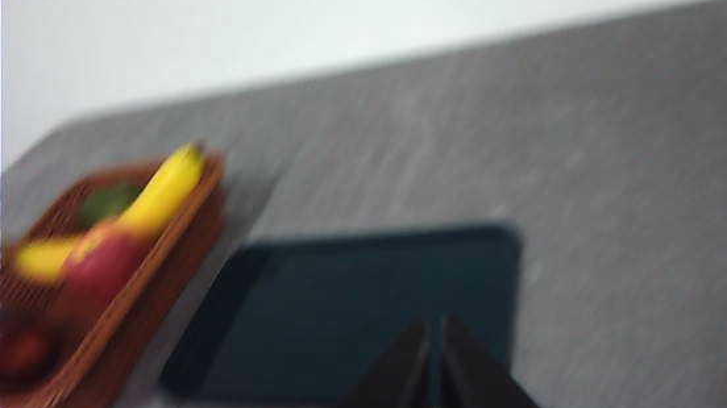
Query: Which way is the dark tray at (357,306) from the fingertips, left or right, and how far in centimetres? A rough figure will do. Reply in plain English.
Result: It's 6 cm left.
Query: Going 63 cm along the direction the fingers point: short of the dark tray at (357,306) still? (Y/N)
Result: N
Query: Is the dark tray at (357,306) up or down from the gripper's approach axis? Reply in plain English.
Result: The gripper should go down.
